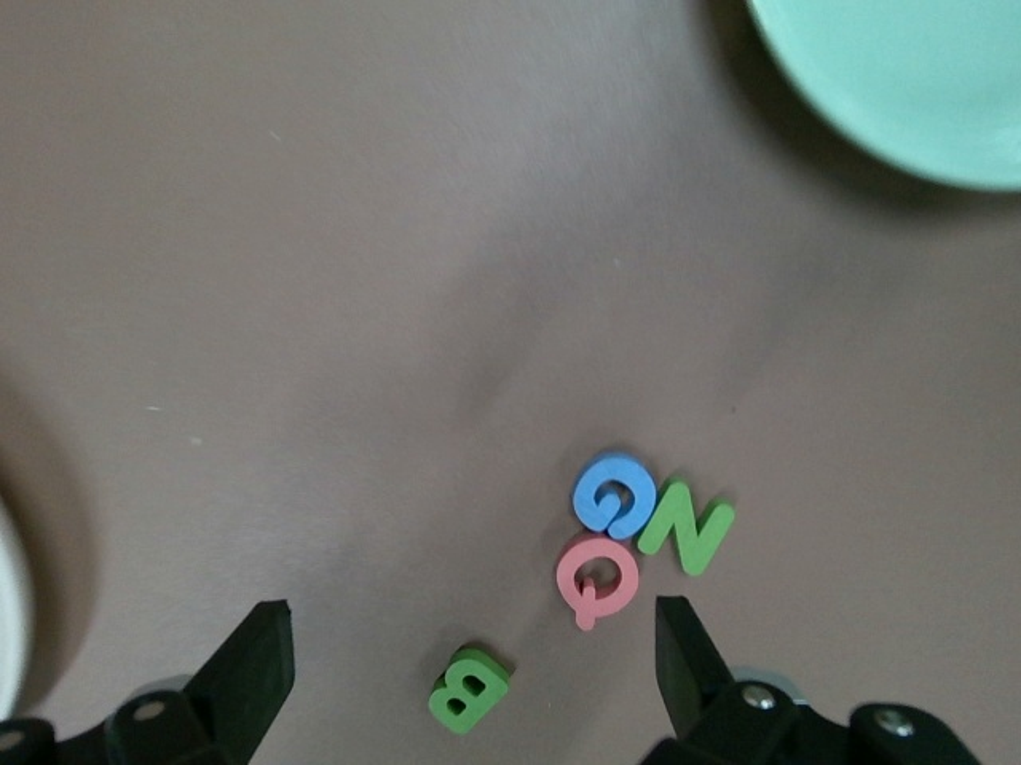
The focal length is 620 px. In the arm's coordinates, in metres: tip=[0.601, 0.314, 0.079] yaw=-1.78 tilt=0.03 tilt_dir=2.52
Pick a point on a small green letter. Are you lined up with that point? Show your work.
Small green letter: at (473, 684)
Going straight down, the gripper lands at: (487, 505)
Offset right in the picture ≈ -0.007 m
Offset up in the picture ≈ -0.075 m
Picture right, in the arm's axes = (cos(yaw), sin(yaw)) = (cos(-1.78), sin(-1.78)) = (-0.208, -0.978)
Picture up, in the arm's axes = (-sin(yaw), cos(yaw)) = (0.978, -0.208)
Move = offset right · picture right + offset up · picture up = -0.007 · (-0.208, -0.978) + (-0.075) · (0.978, -0.208) = (-0.072, 0.022) m
Target = tip + move = (0.601, 0.314) + (-0.072, 0.022) = (0.529, 0.336) m
Length of the move = √((-0.072)² + 0.022²) = 0.075 m
Lined up (within 0.02 m)? 0.075 ≥ 0.02, so no
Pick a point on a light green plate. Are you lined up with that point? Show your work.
Light green plate: at (916, 78)
Going straight down, the gripper lands at: (487, 505)
Offset right in the picture ≈ 0.155 m
Offset up in the picture ≈ 0.158 m
Picture right, in the arm's axes = (cos(yaw), sin(yaw)) = (cos(-1.78), sin(-1.78)) = (-0.208, -0.978)
Picture up, in the arm's axes = (-sin(yaw), cos(yaw)) = (0.978, -0.208)
Move = offset right · picture right + offset up · picture up = 0.155 · (-0.208, -0.978) + 0.158 · (0.978, -0.208) = (0.122, -0.184) m
Target = tip + move = (0.601, 0.314) + (0.122, -0.184) = (0.723, 0.130) m
Length of the move = √(0.122² + (-0.184)²) = 0.221 m
Lined up (within 0.02 m)? 0.221 ≥ 0.02, so no
